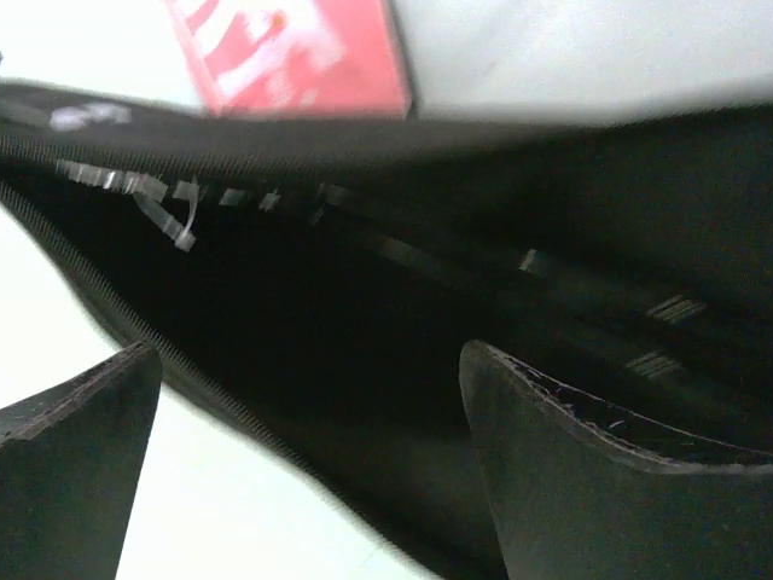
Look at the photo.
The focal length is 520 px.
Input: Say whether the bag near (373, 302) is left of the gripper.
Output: No
